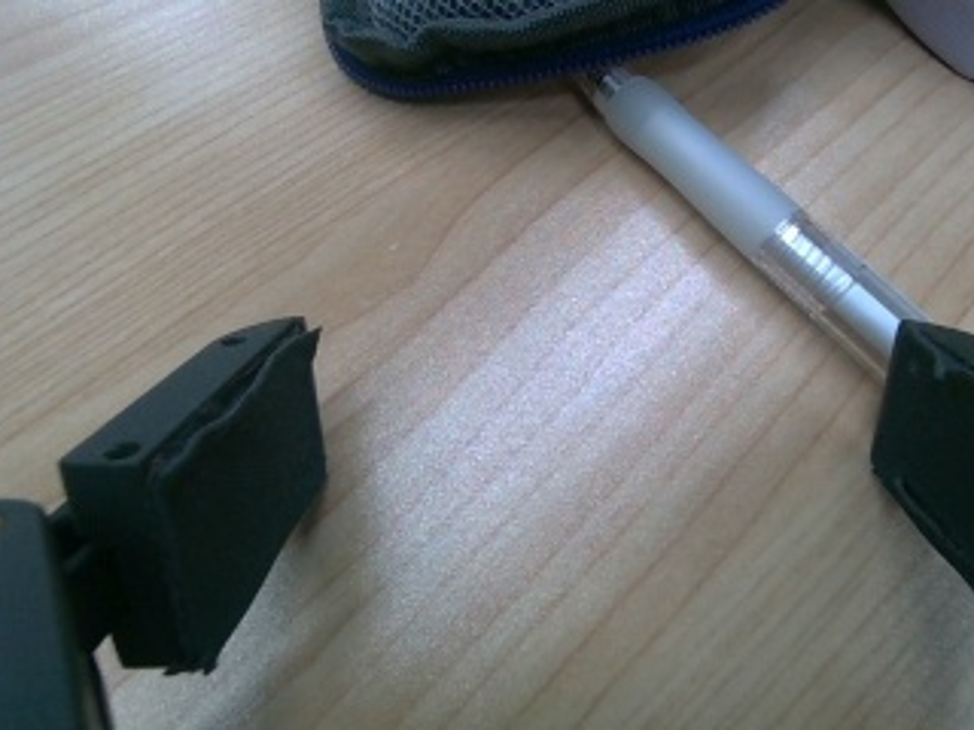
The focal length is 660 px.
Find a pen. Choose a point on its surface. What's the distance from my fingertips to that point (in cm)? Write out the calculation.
Where the fingertips would meet: at (613, 409), depth ~ 11.4 cm
Pen: at (741, 196), depth ~ 10.9 cm
Forward = object depth - fingertip depth = 10.9 - 11.4 = -0.5 cm
Right of the fingertips ~ 2.1 cm
Down from the fingertips ~ -3.6 cm
Distance = sqrt(forward**2 + right**2 + down**2) = sqrt((-0.5)**2 + 2.1**2 + (-3.6)**2) = 4.2 cm
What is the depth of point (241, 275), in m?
0.113
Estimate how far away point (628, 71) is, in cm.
12.3
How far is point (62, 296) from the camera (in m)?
0.111
